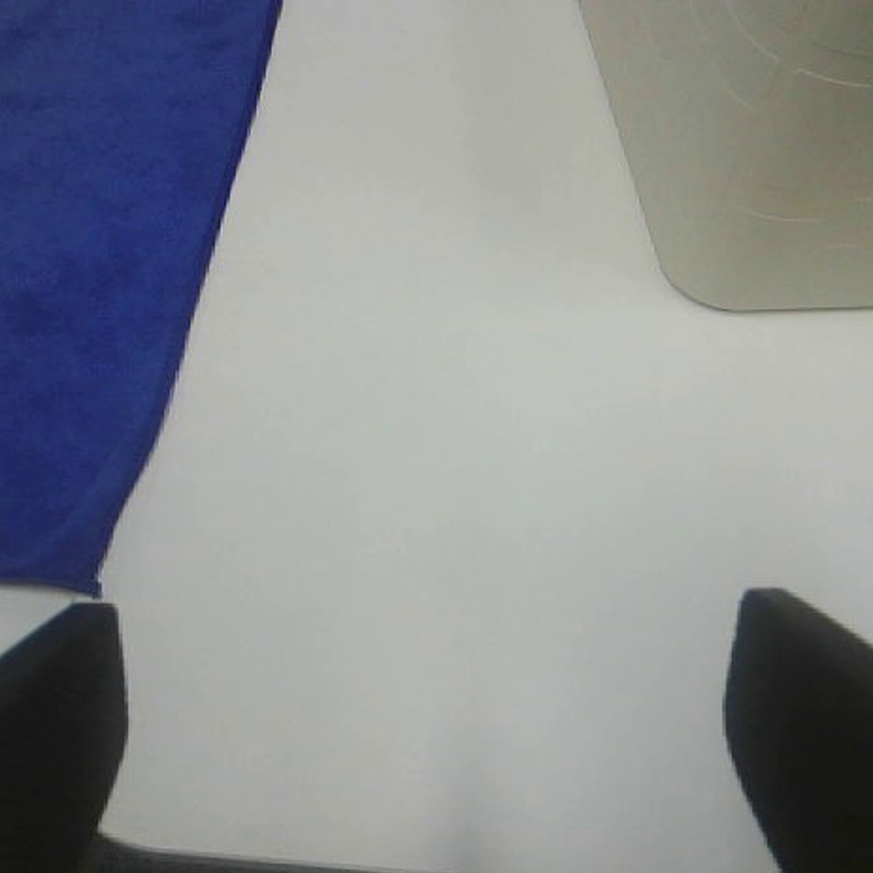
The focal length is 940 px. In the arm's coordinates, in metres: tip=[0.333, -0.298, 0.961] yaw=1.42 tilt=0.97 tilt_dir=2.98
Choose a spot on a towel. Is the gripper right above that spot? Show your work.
Towel: at (8, 283)
Spot straight below the gripper: below the image
Gap right in the image: about -0.165 m
Gap up in the image: about 0.235 m
Image right, in the arm's axes = (cos(yaw), sin(yaw)) = (cos(1.42), sin(1.42)) = (0.150, 0.989)
Image up, in the arm's axes = (-sin(yaw), cos(yaw)) = (-0.989, 0.150)
Move = gap right * image right + gap up * image up = -0.165 * (0.150, 0.989) + 0.235 * (-0.989, 0.150) = (-0.257, -0.128) m
New position = tip + move = (0.333, -0.298) + (-0.257, -0.128) = (0.076, -0.426) m
Length of the move = sqrt((-0.257)^2 + (-0.128)^2) = 0.287 m
Lined up (within 0.02 m)? 0.287 >= 0.02, so no
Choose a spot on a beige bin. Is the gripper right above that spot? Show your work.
Beige bin: at (815, 153)
Spot straight below the gripper: below the image
Gap right in the image: about 0.131 m
Gap up in the image: about 0.201 m
Image right, in the arm's axes = (cos(yaw), sin(yaw)) = (cos(1.42), sin(1.42)) = (0.150, 0.989)
Image up, in the arm's axes = (-sin(yaw), cos(yaw)) = (-0.989, 0.150)
Move = gap right * image right + gap up * image up = 0.131 * (0.150, 0.989) + 0.201 * (-0.989, 0.150) = (-0.179, 0.160) m
New position = tip + move = (0.333, -0.298) + (-0.179, 0.160) = (0.154, -0.138) m
Length of the move = sqrt((-0.179)^2 + 0.160^2) = 0.240 m
Lined up (within 0.02 m)? 0.240 >= 0.02, so no
